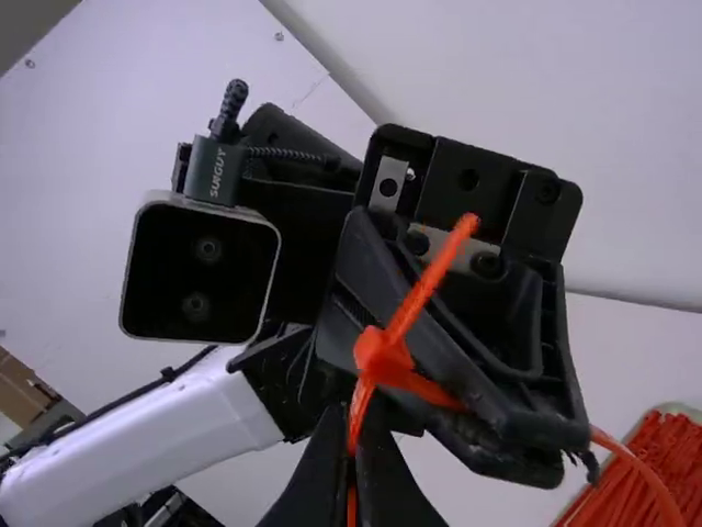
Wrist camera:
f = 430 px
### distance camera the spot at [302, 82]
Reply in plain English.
The camera is separated from the spot at [302, 82] by 810 mm.

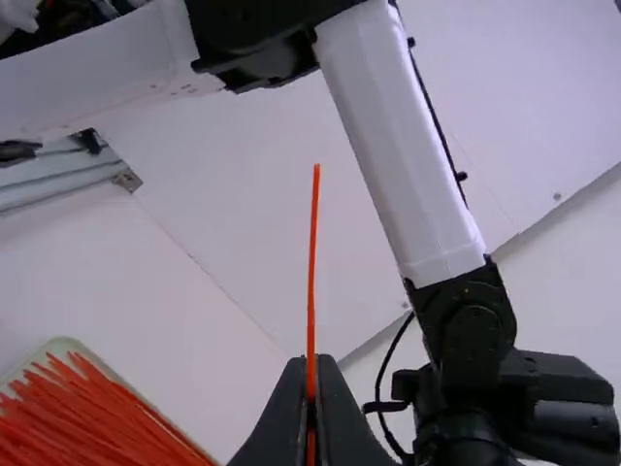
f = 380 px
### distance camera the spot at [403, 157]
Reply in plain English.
The camera is separated from the spot at [403, 157] by 241 mm.

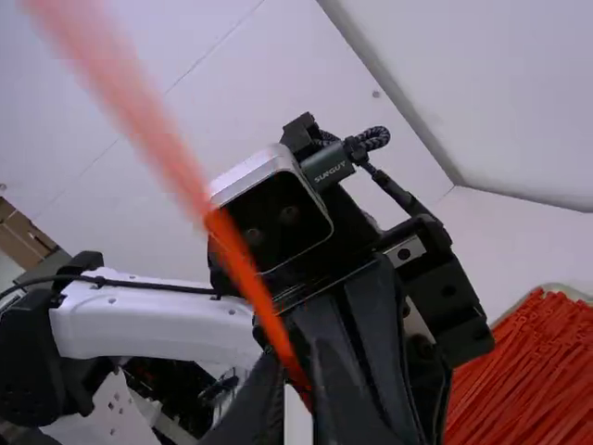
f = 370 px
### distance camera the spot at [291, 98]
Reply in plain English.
The camera is separated from the spot at [291, 98] by 794 mm.

